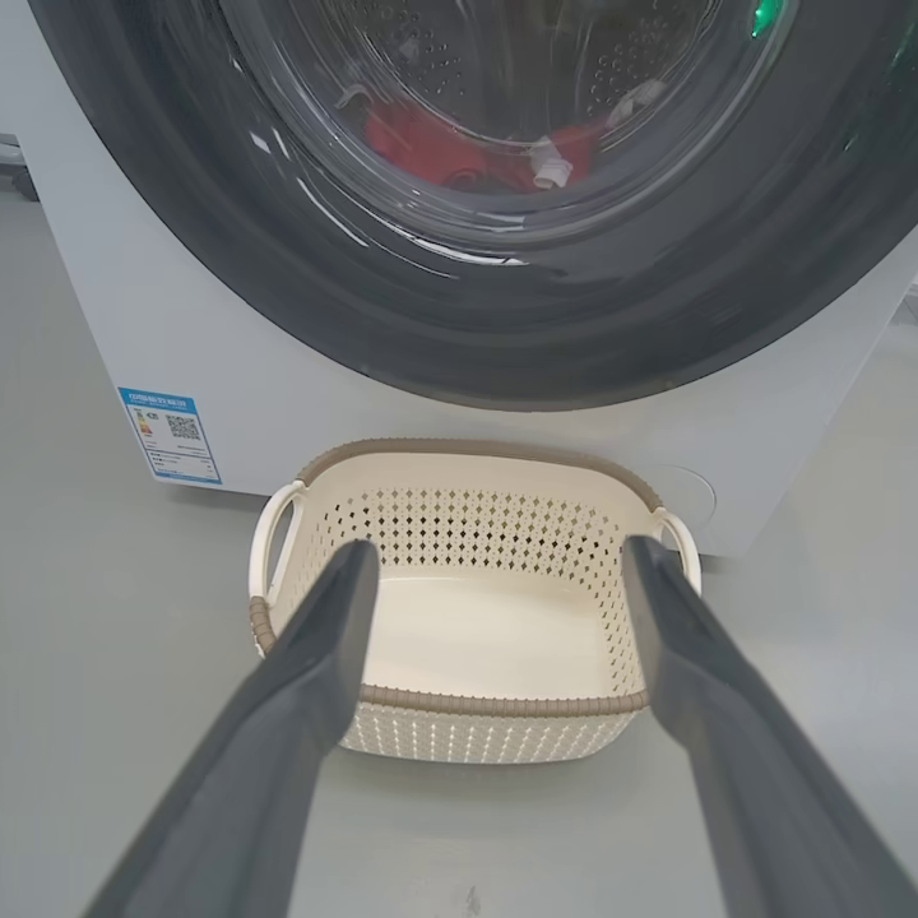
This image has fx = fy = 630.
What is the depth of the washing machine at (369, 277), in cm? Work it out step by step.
Physical size ≈ 55.6 cm
Endpoints: (72, 277), (912, 277)
Size in the image = 912 − 72 = 840 px
Depth = focal length × physical size ÷ size in the image = 630 × 55.6 ÷ 840 = 41.7 cm
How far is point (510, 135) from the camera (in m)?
0.404
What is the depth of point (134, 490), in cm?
61.1
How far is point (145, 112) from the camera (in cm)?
32.7
